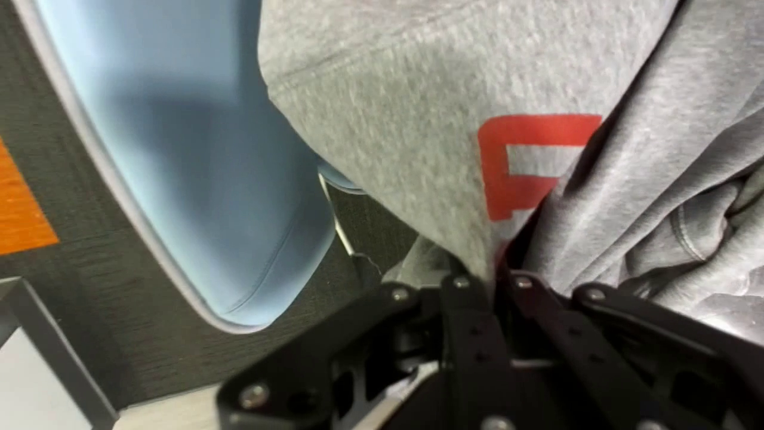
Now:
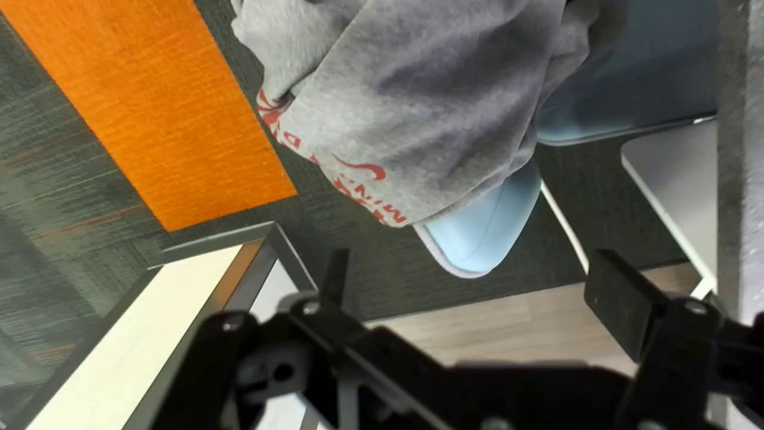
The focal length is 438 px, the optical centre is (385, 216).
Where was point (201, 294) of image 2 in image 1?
out of view
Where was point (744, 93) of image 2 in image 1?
hidden
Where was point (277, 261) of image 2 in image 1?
[18, 330]
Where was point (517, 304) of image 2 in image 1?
hidden
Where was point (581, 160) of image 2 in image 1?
[386, 218]
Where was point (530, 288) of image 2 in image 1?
hidden
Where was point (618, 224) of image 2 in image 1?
hidden
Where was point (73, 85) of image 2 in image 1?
out of view
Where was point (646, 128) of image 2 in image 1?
hidden
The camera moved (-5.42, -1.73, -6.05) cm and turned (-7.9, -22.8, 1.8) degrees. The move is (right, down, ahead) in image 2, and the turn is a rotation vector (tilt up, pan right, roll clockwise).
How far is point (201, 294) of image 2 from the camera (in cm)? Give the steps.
In image 1: out of view, so can't triangulate
Estimated depth ≈ 131.2 cm
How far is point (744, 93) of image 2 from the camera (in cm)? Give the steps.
In image 1: hidden, so can't triangulate
Estimated depth ≈ 25.7 cm
